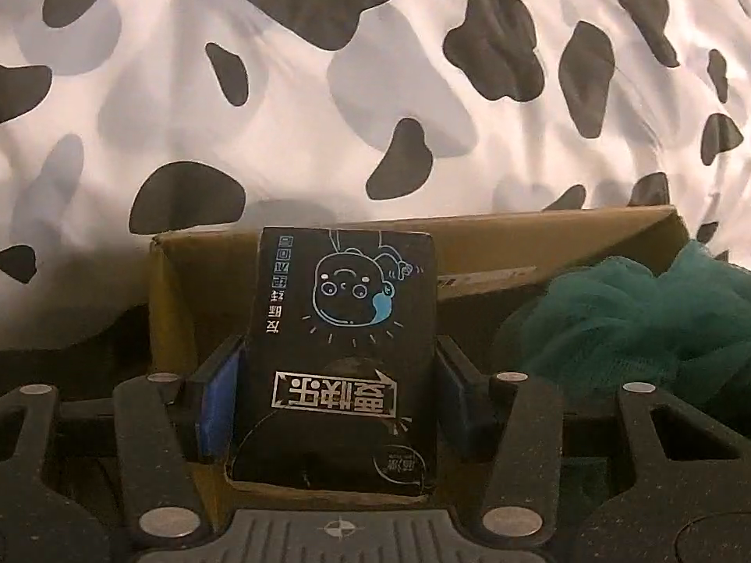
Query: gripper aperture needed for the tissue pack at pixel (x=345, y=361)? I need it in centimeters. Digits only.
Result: 4.5
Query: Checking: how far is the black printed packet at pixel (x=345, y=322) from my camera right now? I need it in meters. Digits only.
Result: 0.141
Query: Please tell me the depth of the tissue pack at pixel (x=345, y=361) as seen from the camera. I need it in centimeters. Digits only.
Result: 13.6
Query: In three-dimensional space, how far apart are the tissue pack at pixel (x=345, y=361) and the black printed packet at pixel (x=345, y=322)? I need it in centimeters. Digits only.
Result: 1.0
